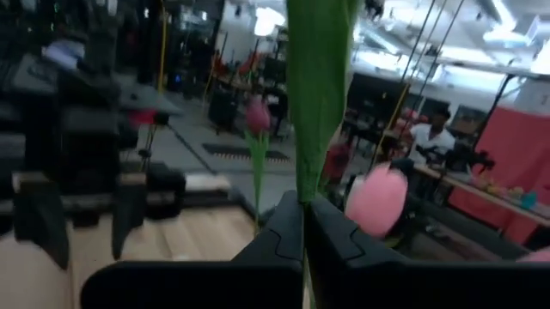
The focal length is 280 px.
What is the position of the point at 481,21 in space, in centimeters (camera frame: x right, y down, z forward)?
(284.4, -186.4, 383.4)

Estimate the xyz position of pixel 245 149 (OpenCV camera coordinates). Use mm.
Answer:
(-464, -84, 4048)

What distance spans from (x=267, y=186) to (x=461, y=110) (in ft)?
9.220

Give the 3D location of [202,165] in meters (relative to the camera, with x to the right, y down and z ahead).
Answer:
(-0.829, 0.107, 3.080)

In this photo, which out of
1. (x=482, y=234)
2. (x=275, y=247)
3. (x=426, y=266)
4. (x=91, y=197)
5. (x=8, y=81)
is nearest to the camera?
(x=426, y=266)

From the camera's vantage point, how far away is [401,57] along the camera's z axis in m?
4.531

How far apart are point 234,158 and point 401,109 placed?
2.061 meters

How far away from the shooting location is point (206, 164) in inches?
123.62

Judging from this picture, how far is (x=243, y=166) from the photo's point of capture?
11.303 feet

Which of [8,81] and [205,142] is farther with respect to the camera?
[205,142]

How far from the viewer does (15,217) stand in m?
0.231

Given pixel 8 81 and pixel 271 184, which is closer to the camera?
pixel 8 81

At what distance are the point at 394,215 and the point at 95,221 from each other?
0.289 m

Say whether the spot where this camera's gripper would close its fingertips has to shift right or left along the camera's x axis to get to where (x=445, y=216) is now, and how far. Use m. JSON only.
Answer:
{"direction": "right", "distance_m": 1.475}

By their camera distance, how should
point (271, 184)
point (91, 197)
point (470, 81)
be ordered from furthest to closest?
point (470, 81)
point (271, 184)
point (91, 197)

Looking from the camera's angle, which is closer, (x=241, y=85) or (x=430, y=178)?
(x=430, y=178)

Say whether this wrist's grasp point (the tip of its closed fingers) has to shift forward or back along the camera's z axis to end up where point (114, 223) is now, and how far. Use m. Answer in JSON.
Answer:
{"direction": "forward", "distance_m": 0.153}

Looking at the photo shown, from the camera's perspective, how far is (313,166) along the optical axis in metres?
0.094

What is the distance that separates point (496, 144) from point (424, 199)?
1.250m

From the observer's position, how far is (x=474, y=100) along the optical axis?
11.766 ft

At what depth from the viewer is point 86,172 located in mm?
273

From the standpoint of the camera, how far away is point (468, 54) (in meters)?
4.050

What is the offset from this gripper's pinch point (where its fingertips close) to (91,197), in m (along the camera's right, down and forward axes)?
(-0.195, 0.023, 0.164)

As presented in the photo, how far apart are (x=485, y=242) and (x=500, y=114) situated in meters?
1.534

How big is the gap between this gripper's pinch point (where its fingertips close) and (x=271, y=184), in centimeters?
307.9

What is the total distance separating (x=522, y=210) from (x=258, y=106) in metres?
2.443

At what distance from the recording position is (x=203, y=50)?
16.526ft
